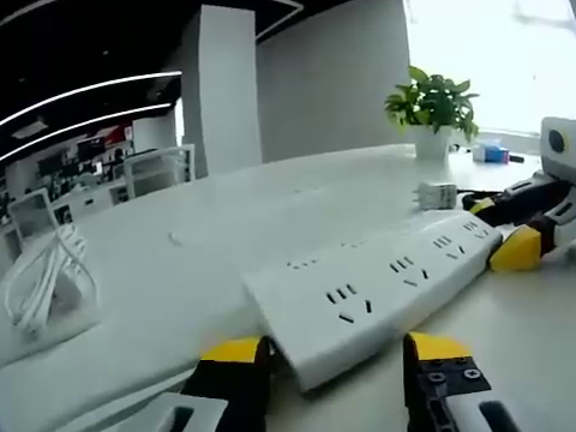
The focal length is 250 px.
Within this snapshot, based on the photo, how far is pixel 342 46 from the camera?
2157mm

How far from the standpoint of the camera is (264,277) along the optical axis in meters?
0.127

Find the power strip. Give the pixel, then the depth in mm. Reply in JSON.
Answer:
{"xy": [372, 285], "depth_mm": 120}

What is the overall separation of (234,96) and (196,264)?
99.70 inches

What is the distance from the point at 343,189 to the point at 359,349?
0.388 metres

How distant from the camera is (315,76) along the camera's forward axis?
2487mm

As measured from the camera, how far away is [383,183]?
490 mm

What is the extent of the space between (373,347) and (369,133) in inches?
95.79

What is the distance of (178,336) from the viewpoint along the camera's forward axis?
143 mm

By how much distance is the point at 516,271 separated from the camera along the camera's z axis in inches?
5.59

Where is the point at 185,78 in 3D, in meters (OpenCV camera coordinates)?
(-1.183, -1.478, 2.339)

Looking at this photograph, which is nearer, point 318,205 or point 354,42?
point 318,205

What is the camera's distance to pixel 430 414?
45mm

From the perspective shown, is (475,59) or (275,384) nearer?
(275,384)

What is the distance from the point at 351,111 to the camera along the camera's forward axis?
7.622ft

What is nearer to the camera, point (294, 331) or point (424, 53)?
point (294, 331)

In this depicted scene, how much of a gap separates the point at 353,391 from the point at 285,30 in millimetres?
3440

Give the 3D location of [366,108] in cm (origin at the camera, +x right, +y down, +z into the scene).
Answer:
(72.2, -103.9, 220.3)
